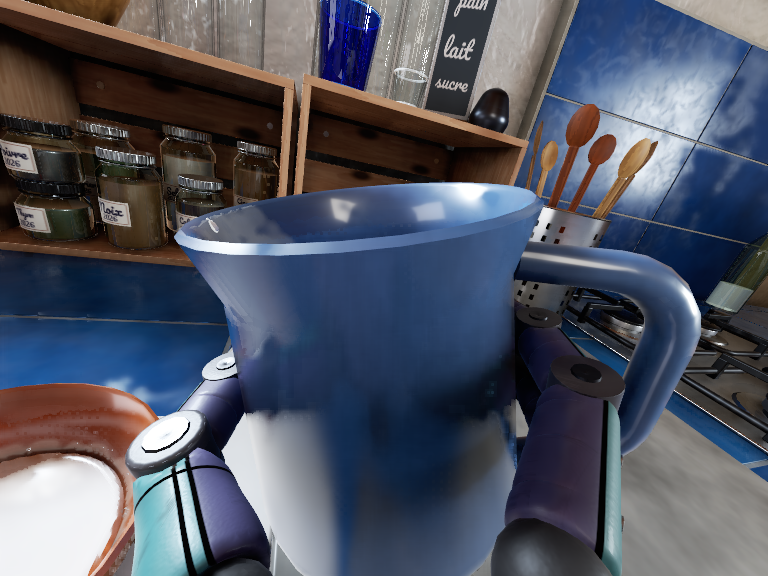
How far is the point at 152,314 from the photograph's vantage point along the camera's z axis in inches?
12.14

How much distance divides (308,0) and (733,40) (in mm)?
937

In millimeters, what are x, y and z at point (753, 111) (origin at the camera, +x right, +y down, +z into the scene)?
(934, -446, 721)

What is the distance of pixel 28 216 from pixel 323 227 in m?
0.512

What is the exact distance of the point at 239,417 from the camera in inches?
2.76

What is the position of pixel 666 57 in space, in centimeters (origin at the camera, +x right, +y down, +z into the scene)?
(63.3, -51.7, 63.9)

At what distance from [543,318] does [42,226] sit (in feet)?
1.898

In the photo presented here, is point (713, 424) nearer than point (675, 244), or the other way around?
point (713, 424)

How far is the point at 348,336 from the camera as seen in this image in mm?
45

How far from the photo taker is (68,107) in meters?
0.475

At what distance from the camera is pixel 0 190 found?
379mm

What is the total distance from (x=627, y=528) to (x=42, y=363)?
43.7cm

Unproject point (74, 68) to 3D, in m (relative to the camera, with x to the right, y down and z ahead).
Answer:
(-0.512, -0.363, 0.472)

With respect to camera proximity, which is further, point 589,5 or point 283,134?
point 589,5

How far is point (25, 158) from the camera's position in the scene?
0.342 m

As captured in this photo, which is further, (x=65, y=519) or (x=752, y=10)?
(x=752, y=10)

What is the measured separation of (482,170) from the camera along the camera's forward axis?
1.863 ft

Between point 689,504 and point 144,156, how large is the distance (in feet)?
2.171

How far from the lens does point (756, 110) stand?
72.1 centimetres

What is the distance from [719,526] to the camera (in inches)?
7.72

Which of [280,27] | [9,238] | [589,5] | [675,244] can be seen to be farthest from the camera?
[675,244]

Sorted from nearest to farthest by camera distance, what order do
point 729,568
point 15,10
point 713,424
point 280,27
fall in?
point 729,568 → point 15,10 → point 713,424 → point 280,27

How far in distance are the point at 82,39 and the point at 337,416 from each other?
57.1 centimetres
